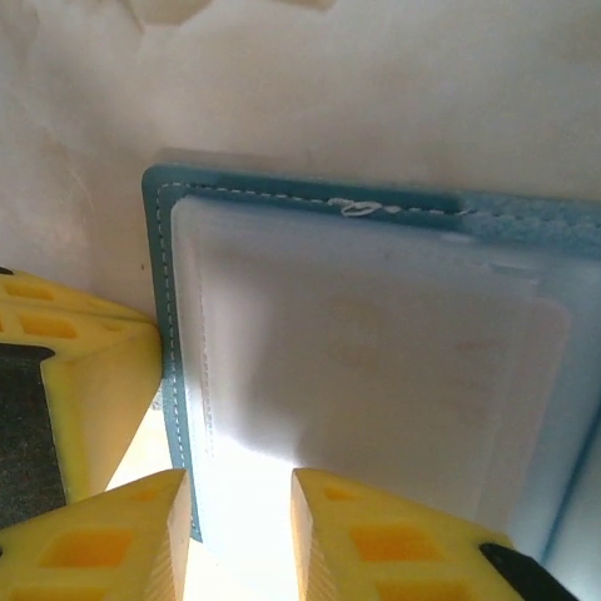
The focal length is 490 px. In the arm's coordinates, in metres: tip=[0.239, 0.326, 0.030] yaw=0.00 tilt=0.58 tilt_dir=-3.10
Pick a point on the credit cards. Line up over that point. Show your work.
Credit cards: at (363, 363)
Where the gripper would land: (279, 445)
Error right in the image ≈ 0.015 m
Error up in the image ≈ 0.025 m
Image right, in the arm's axes = (cos(yaw), sin(yaw)) = (cos(0.00), sin(0.00)) = (1.000, 0.000)
Image up, in the arm's axes = (-sin(yaw), cos(yaw)) = (0.000, 1.000)
Move = error right × image right + error up × image up = 0.015 × (1.000, 0.000) + 0.025 × (0.000, 1.000) = (0.015, 0.025) m
Target = tip + move = (0.239, 0.326) + (0.015, 0.025) = (0.254, 0.351) m
Length of the move = √(0.015² + 0.025²) = 0.029 m
Already lined up (within 0.02 m)? 0.029 ≥ 0.02, so no
